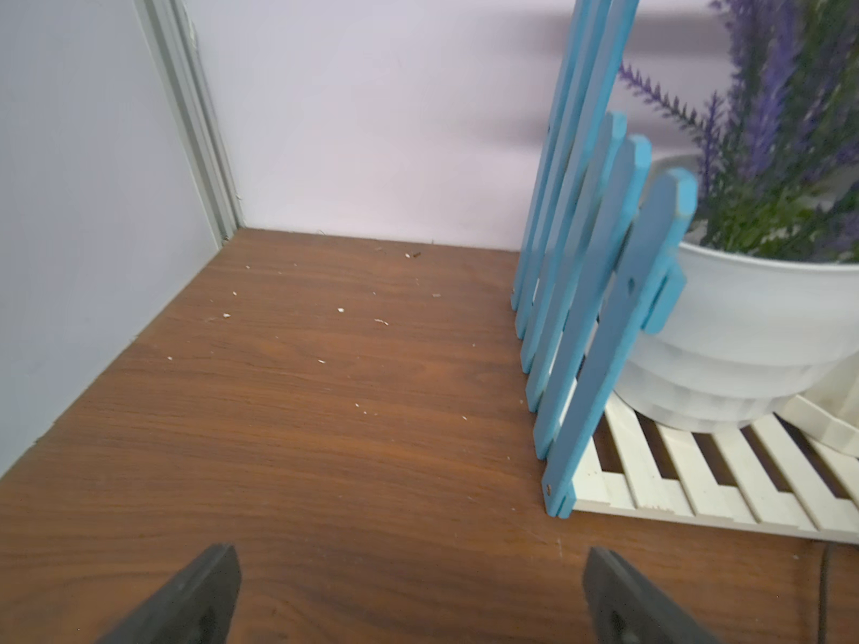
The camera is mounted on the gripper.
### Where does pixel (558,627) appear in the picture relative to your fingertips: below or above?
Below

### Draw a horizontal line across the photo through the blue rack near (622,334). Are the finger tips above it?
Nope

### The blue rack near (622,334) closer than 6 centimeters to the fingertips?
Nope

